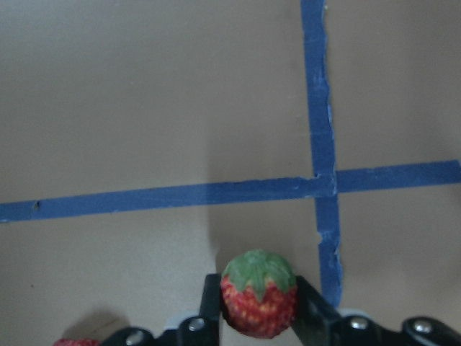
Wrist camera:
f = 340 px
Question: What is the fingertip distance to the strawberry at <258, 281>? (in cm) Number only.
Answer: 3.4

